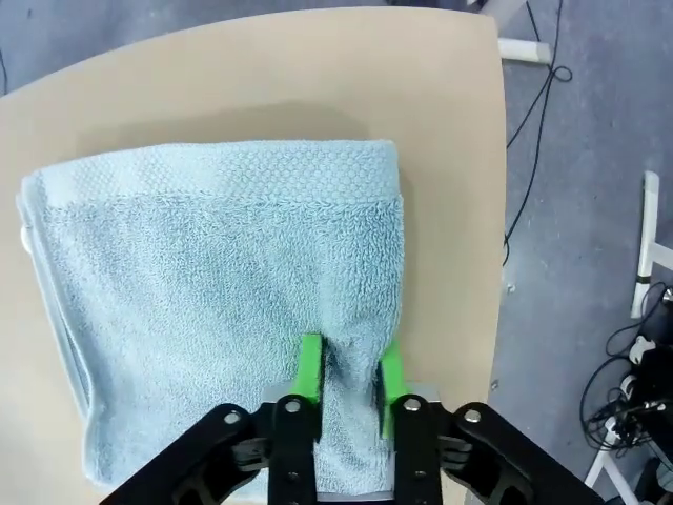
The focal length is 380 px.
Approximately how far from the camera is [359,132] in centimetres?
14.4

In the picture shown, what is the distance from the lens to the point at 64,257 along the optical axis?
139mm

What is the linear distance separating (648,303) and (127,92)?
153.2 cm

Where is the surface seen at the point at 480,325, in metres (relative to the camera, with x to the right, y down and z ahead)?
(0.064, 0.029, 0.162)

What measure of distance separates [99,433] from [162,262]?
11.2 cm

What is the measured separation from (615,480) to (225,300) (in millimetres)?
1728

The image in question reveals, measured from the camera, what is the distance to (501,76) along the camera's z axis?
0.445ft

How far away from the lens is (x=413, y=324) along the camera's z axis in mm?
163

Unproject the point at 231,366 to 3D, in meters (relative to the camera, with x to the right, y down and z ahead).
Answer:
(-0.044, 0.043, 0.150)

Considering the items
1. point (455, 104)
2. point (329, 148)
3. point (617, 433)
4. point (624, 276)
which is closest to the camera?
point (329, 148)

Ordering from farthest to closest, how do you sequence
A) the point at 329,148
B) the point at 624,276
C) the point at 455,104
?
the point at 624,276, the point at 455,104, the point at 329,148

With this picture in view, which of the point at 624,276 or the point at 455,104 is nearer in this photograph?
the point at 455,104

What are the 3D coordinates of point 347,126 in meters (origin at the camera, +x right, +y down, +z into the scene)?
(0.004, -0.053, 0.144)

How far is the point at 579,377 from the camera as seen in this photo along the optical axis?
3.730 ft

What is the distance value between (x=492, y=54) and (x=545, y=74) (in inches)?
40.67

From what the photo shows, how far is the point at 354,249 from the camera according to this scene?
125mm

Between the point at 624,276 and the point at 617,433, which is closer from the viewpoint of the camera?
the point at 624,276

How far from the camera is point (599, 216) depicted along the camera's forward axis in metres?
0.988

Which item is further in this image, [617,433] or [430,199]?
[617,433]

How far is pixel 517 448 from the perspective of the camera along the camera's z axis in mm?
80

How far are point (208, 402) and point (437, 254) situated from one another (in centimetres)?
11.9

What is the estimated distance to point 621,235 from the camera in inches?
39.18

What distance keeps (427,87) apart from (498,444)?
12.8 centimetres
